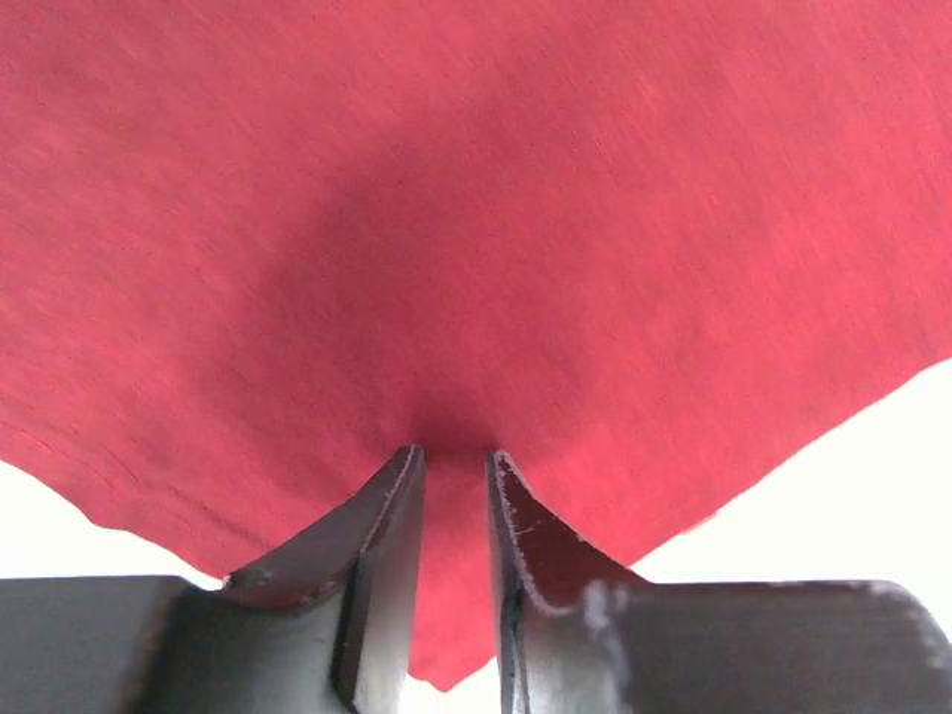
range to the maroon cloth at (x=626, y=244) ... 5.1 inches
